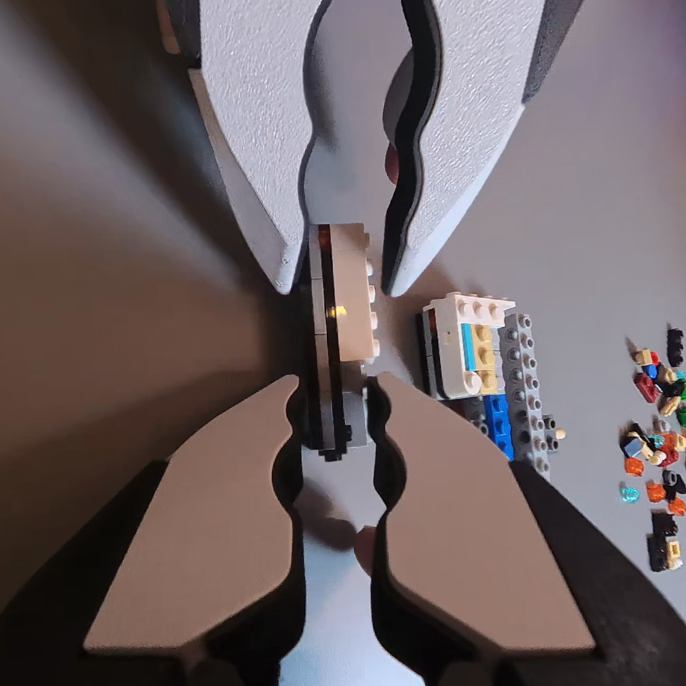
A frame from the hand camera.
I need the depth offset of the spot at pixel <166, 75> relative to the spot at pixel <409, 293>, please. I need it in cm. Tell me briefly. Estimated -3.2cm.
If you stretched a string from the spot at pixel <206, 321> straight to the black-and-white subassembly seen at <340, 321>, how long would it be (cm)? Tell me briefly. Best guess: 3.8cm.
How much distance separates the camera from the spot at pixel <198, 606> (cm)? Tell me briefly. The spot at pixel <198, 606> sits about 6.3cm away.
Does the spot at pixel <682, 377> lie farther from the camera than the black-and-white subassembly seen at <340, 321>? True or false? True
